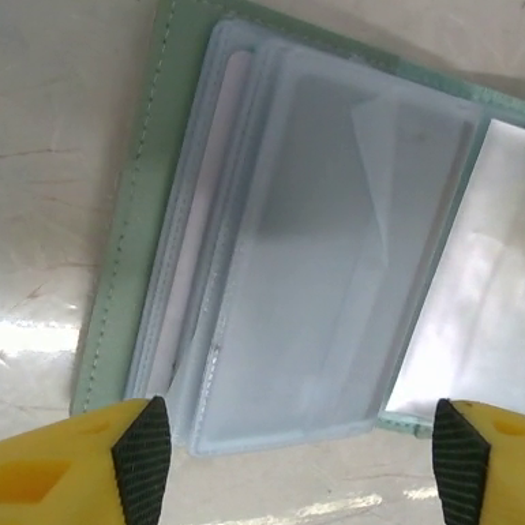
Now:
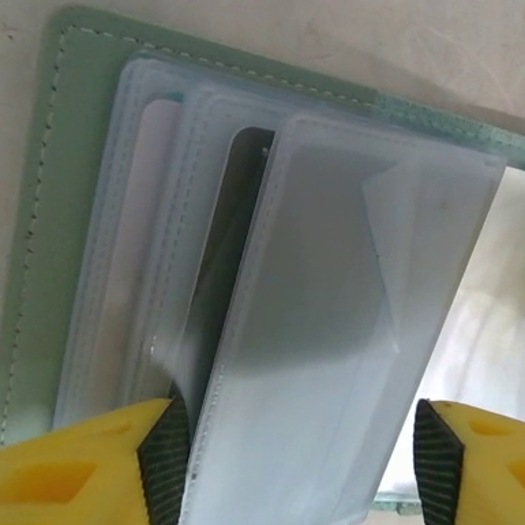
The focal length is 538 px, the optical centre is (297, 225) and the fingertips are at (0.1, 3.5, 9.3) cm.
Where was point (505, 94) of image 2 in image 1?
[505, 71]
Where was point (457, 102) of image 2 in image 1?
[468, 74]
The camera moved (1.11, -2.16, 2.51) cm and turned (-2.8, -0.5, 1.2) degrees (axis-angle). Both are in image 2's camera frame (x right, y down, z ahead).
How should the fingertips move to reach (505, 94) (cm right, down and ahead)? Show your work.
Match in image 1: (505, 71)
Lens distortion: small
Corrected for the turn = (505, 71) rotated by (2.8, 0.5, -1.2) degrees = (510, 37)
Shift in y = 37 - 94 = -57 px
Pixels from centre = 37 - 225 = -188 px
Depth = (focal length · move down - pixels from centre · move ahead) / shift = (538 · (-2.16) - (-188) · 2.51) / (-57) = (-1162.08 - (-471.88)) / (-57) = -690.2 / (-57) = 12.1 cm
Right of the camera = (x - centre x) · depth / focal length = (505 - 297) · 12.1 / 538 = 4.7 cm
Down from the camera = (y - centre y) · depth / focal length = (94 - 225) · 12.1 / 538 = -2.9 cm
From the fingertips = (right, down, depth) - fingertips = (4.7, -2.9, 12.1) - (0.1, 3.5, 9.3) = (4.6, -6.4, 2.8) cm
Is that point where the fingertips would close? no
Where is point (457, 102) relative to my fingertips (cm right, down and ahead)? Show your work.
Match in image 1: (468, 74)
Lens distortion: small
Corrected for the turn = (468, 74) rotated by (2.8, 0.5, -1.2) degrees = (472, 41)
Shift in y = 41 - 102 = -61 px
Pixels from centre = 41 - 225 = -184 px
Depth = (focal length · move down - pixels from centre · move ahead) / shift = (538 · (-2.16) - (-184) · 2.51) / (-61) = (-1162.08 - (-461.84)) / (-61) = -700.24 / (-61) = 11.5 cm
Right of the camera = (x - centre x) · depth / focal length = (457 - 297) · 11.5 / 538 = 3.4 cm
Down from the camera = (y - centre y) · depth / focal length = (102 - 225) · 11.5 / 538 = -2.6 cm
From the fingertips = (right, down, depth) - fingertips = (3.4, -2.6, 11.5) - (0.1, 3.5, 9.3) = (3.3, -6.1, 2.2) cm
Is that point where the fingertips would close? no
